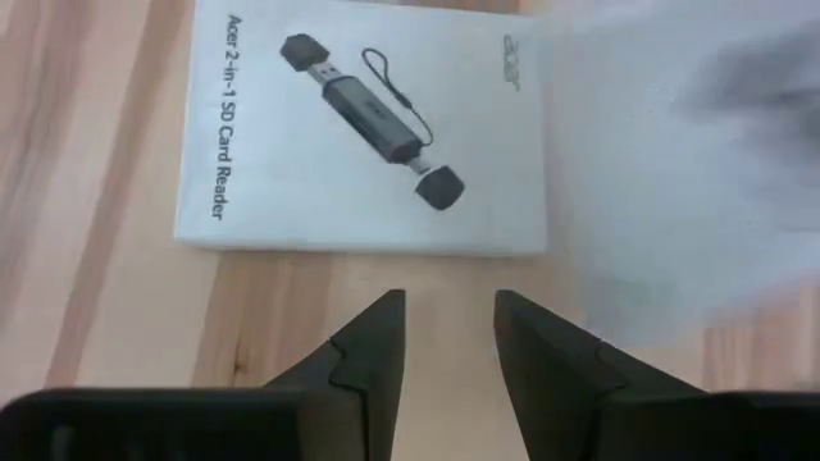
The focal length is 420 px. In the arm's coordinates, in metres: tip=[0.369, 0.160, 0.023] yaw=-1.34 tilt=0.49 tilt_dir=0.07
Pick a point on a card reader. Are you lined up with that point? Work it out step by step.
Card reader: pixel (365, 128)
Spot straight below the gripper: (433, 298)
Offset right in the picture ≈ -0.024 m
Offset up in the picture ≈ 0.055 m
Picture right, in the arm's axes = (cos(yaw), sin(yaw)) = (cos(-1.34), sin(-1.34)) = (0.229, -0.973)
Picture up, in the arm's axes = (-sin(yaw), cos(yaw)) = (0.973, 0.229)
Move = offset right * picture right + offset up * picture up = -0.024 * (0.229, -0.973) + 0.055 * (0.973, 0.229) = (0.048, 0.036) m
Goal = tip + move = (0.369, 0.160) + (0.048, 0.036) = (0.417, 0.196) m
Length of the move = sqrt(0.048^2 + 0.036^2) = 0.060 m
Lined up (within 0.02 m)? 0.060 >= 0.02, so no
